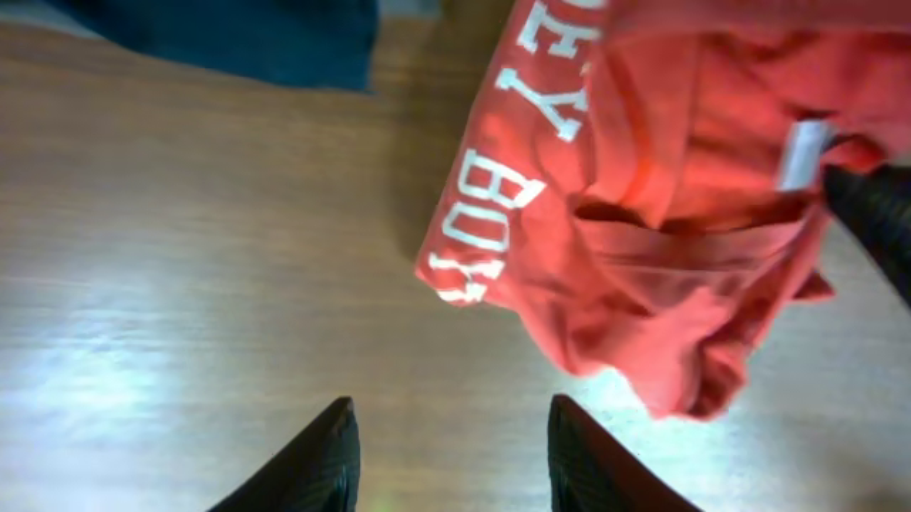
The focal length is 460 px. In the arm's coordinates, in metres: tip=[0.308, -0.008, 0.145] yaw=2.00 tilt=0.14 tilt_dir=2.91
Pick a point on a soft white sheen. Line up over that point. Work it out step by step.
Soft white sheen: pixel (130, 354)
Where the gripper would land: (431, 235)
Error right in the image ≈ -0.170 m
Error up in the image ≈ -0.077 m
Image right, in the arm's axes = (cos(yaw), sin(yaw)) = (cos(2.00), sin(2.00)) = (-0.416, 0.909)
Image up, in the arm's axes = (-sin(yaw), cos(yaw)) = (-0.909, -0.416)
Move = error right × image right + error up × image up = -0.170 × (-0.416, 0.909) + (-0.077) × (-0.909, -0.416) = (0.141, -0.122) m
Goal = tip + move = (0.308, -0.008) + (0.141, -0.122) = (0.449, -0.130) m
Distance to move = √(0.141² + (-0.122)²) = 0.186 m
Already lined up (within 0.02 m)? 0.186 ≥ 0.02, so no
